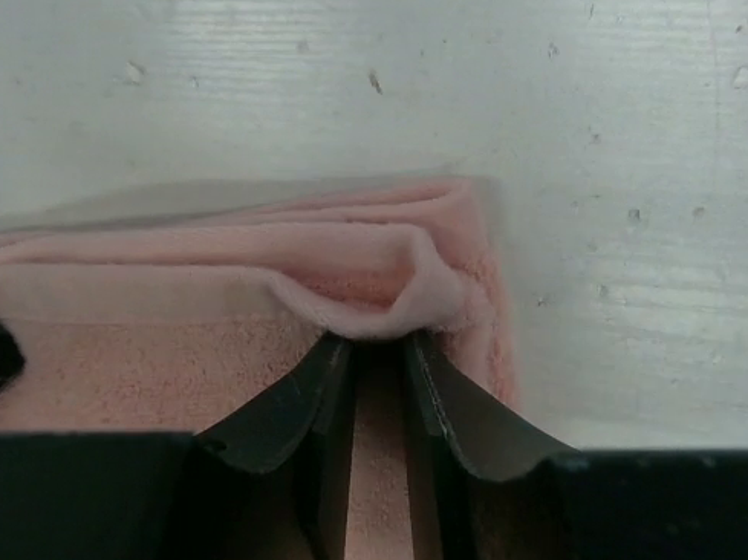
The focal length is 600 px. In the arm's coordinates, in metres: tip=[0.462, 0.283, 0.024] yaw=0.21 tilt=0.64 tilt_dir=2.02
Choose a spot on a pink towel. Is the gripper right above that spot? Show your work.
Pink towel: pixel (150, 328)
Spot straight below the gripper: (376, 334)
Offset right in the picture ≈ -0.057 m
Offset up in the picture ≈ 0.001 m
Picture right, in the arm's axes = (cos(yaw), sin(yaw)) = (cos(0.21), sin(0.21)) = (0.978, 0.208)
Picture up, in the arm's axes = (-sin(yaw), cos(yaw)) = (-0.208, 0.978)
Move = offset right × picture right + offset up × picture up = -0.057 × (0.978, 0.208) + 0.001 × (-0.208, 0.978) = (-0.056, -0.011) m
Goal = tip + move = (0.462, 0.283) + (-0.056, -0.011) = (0.406, 0.272) m
Length of the move = √((-0.056)² + (-0.011)²) = 0.057 m
Lined up (within 0.02 m)? 0.057 ≥ 0.02, so no
